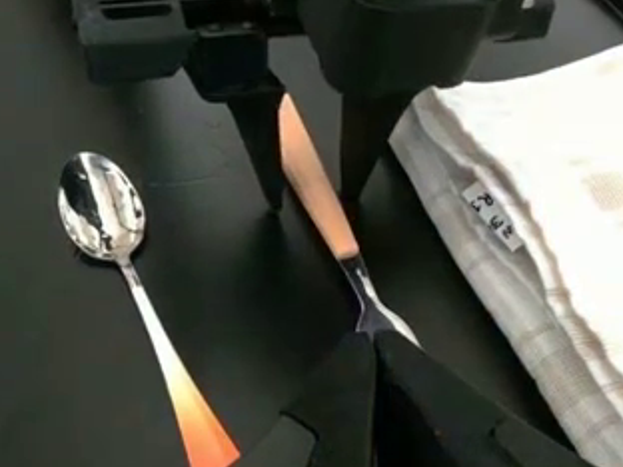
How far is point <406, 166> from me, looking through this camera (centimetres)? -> 30 cm.
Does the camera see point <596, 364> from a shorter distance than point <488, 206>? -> Yes.
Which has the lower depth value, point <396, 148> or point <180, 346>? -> Point <180, 346>.
